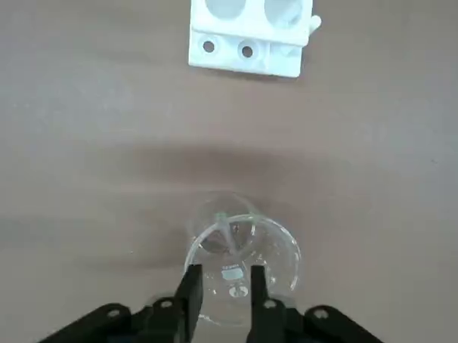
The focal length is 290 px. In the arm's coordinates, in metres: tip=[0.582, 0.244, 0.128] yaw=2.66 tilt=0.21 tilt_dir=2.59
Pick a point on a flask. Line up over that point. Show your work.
Flask: pixel (242, 265)
Where the gripper would land: (211, 230)
Error right in the picture ~ 0.032 m
Error up in the picture ~ -0.043 m
Picture right, in the arm's axes = (cos(yaw), sin(yaw)) = (cos(2.66), sin(2.66)) = (-0.886, 0.463)
Picture up, in the arm's axes = (-sin(yaw), cos(yaw)) = (-0.463, -0.886)
Move = error right * picture right + error up * picture up = 0.032 * (-0.886, 0.463) + (-0.043) * (-0.463, -0.886) = (-0.008, 0.053) m
Target = tip + move = (0.582, 0.244) + (-0.008, 0.053) = (0.574, 0.297) m
Length of the move = sqrt((-0.008)**2 + 0.053**2) = 0.054 m
Already lined up (within 0.02 m)? 0.054 >= 0.02, so no
